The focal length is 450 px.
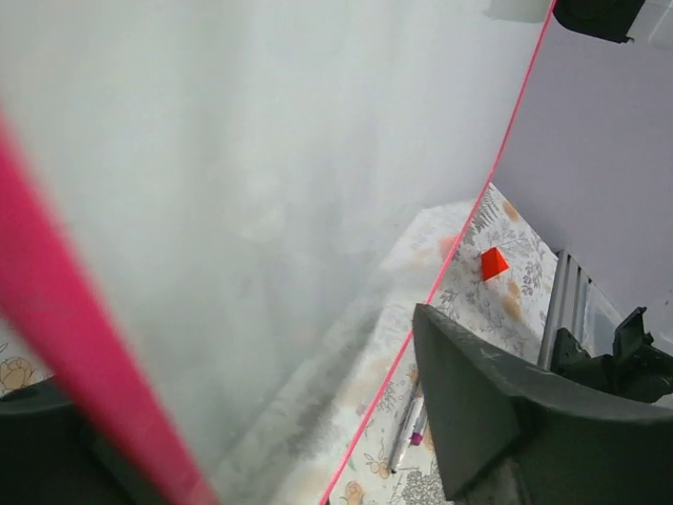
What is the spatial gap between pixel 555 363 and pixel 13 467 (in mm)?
651

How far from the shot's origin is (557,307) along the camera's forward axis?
709mm

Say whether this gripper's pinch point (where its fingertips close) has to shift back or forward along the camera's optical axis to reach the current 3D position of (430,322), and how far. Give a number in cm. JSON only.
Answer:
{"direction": "back", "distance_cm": 2.0}

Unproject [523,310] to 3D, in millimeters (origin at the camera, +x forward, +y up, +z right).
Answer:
(643, -82, 262)

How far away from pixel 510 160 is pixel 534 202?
0.089 m

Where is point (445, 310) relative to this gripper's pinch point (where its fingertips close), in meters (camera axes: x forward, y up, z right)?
(0.385, -0.048, 0.135)

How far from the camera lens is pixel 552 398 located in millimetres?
76

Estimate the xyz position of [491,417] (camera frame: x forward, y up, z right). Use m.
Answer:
(0.081, -0.029, 0.028)

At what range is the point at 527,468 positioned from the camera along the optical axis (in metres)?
0.067

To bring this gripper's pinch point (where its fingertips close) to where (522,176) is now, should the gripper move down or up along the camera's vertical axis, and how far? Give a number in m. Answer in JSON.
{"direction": "up", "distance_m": 0.153}

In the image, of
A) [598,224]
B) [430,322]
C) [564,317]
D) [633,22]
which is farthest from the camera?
[598,224]

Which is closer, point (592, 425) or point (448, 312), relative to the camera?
point (592, 425)

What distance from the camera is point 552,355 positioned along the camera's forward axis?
62.3cm

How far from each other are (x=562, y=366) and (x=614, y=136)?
0.373 meters

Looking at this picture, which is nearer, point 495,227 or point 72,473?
point 72,473

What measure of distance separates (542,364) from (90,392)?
62.8 cm

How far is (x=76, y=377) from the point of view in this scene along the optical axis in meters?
0.069

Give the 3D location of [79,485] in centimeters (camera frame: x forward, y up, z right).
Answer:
(6.5, -3.4, -3.8)

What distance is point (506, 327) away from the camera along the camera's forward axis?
0.596m

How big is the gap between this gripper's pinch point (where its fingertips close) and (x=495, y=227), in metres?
0.629

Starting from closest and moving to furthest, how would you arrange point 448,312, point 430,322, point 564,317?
point 430,322 < point 448,312 < point 564,317

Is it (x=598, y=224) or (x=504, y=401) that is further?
(x=598, y=224)

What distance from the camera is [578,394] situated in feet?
0.263

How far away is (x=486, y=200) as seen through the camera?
74.9 centimetres

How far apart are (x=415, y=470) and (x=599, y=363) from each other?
303 millimetres

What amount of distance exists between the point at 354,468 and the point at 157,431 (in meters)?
0.304

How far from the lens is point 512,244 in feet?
2.370
